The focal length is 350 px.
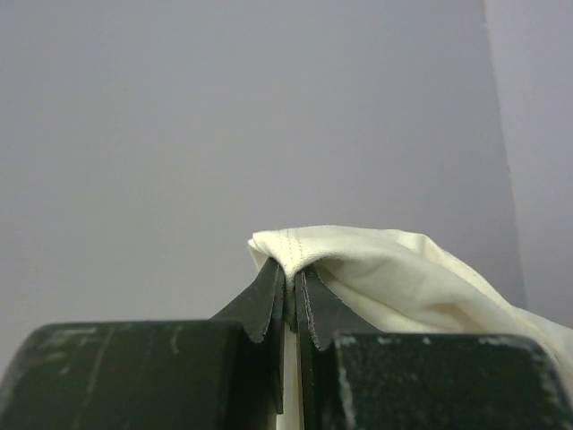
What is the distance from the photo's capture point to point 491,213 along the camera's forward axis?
1.369ft

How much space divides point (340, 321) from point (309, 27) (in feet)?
0.928

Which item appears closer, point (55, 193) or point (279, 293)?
point (279, 293)

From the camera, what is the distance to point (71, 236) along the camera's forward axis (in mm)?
320

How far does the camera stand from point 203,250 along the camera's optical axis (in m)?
0.356

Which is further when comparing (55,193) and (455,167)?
(455,167)

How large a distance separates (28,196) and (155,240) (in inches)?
4.33

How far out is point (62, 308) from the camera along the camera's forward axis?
35.0 centimetres

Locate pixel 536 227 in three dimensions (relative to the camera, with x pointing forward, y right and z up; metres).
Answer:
(0.416, 0.290, -0.009)

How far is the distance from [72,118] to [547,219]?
0.483m

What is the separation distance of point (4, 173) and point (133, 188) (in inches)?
3.93

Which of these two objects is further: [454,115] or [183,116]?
[454,115]

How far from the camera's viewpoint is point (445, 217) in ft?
1.327

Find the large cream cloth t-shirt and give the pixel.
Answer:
(394,268)

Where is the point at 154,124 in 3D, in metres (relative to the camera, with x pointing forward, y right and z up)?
(0.297, -0.118, 0.082)

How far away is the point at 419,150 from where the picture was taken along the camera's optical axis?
36.0cm

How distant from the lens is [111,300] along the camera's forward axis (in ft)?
1.173

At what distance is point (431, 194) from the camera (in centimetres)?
38.6
